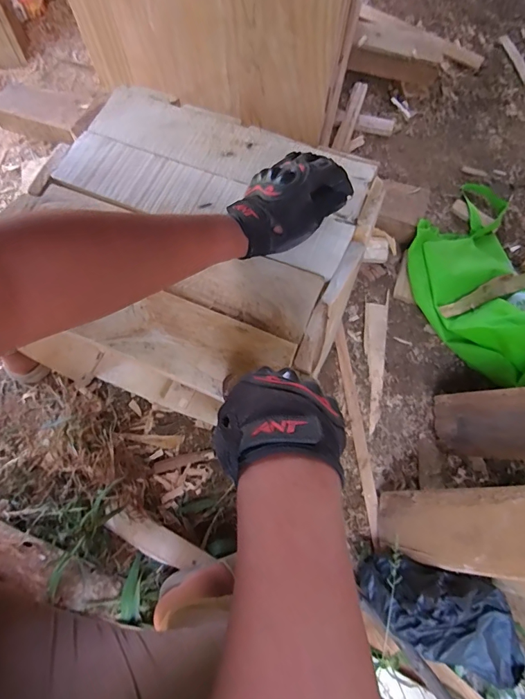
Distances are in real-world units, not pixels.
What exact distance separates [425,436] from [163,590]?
0.563 m

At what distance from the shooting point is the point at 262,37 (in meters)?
0.651

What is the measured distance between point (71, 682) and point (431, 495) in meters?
0.559

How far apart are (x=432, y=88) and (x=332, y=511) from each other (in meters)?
1.275

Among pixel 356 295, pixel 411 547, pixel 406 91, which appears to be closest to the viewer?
pixel 411 547

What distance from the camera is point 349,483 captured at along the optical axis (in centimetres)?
79.3

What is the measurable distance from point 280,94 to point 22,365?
0.701m

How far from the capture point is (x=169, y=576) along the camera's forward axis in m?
0.700

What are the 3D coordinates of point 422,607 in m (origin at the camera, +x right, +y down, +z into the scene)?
(0.237, 0.383, 0.602)

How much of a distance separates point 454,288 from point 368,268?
0.185 metres

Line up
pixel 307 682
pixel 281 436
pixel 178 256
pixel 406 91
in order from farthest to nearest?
pixel 406 91
pixel 178 256
pixel 281 436
pixel 307 682

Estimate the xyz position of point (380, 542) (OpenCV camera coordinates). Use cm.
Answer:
(21.3, 35.0, 73.2)

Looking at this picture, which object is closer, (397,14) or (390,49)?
(390,49)

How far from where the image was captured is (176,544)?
705 millimetres

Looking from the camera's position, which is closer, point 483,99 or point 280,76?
point 280,76

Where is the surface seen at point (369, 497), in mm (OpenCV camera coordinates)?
(205, 285, 777)

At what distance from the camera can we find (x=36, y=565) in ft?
2.186

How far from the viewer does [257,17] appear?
62.4 centimetres

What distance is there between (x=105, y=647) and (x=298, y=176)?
47.6cm

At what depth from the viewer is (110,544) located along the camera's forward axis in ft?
2.336

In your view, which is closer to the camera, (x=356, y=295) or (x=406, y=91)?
(x=356, y=295)

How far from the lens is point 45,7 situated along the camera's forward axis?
45.85 inches

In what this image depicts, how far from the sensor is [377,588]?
0.659 metres
